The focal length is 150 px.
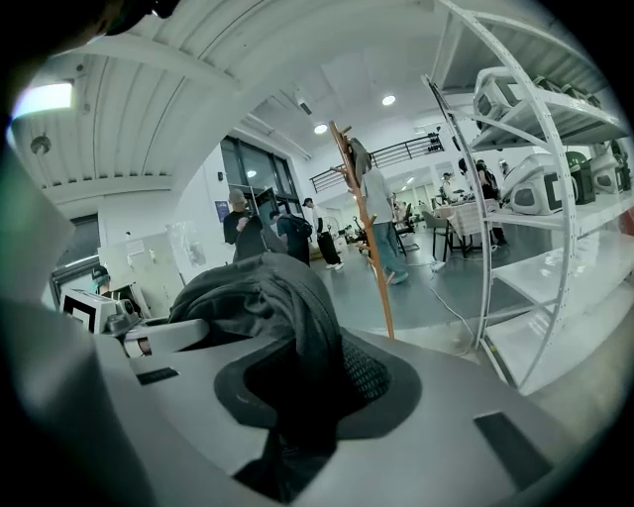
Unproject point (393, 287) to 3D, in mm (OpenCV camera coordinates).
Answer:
(935, 438, 1762)

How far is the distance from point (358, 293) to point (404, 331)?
1.014 meters

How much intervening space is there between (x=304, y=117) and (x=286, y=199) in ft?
9.631

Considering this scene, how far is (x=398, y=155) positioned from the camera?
5054mm

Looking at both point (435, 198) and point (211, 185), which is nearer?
point (211, 185)

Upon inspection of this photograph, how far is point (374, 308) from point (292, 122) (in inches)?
227.63

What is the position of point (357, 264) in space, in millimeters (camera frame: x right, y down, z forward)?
(839, 265, 3327)

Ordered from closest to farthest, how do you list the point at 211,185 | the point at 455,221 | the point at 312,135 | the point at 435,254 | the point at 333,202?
the point at 455,221, the point at 435,254, the point at 211,185, the point at 312,135, the point at 333,202

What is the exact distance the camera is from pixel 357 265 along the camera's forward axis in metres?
3.239

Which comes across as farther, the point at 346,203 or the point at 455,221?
the point at 346,203

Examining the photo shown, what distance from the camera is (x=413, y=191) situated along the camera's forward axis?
5.267 metres

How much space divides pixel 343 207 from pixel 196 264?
593.4cm

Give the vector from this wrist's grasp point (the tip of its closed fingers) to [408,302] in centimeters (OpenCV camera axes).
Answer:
(89.9, 44.5, 123.4)

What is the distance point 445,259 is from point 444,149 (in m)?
5.780

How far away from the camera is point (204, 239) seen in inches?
85.48

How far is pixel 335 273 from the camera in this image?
10.515ft

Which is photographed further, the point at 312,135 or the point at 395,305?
the point at 312,135

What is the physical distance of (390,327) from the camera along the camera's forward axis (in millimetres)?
776

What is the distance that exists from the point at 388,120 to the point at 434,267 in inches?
256.93

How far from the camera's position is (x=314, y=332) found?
0.090 m

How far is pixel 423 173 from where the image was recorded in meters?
4.914

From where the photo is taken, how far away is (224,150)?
3.172 metres

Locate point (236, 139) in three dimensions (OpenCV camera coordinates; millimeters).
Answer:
(-2457, -3348, 3402)

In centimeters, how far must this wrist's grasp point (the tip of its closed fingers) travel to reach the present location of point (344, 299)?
197.5

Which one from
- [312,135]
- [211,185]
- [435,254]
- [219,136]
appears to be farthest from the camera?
[312,135]

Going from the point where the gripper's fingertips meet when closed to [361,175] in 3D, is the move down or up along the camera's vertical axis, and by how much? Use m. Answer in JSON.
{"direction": "up", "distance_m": 0.415}

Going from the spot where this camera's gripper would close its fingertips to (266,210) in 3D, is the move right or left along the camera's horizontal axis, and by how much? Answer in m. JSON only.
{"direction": "left", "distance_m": 1.403}
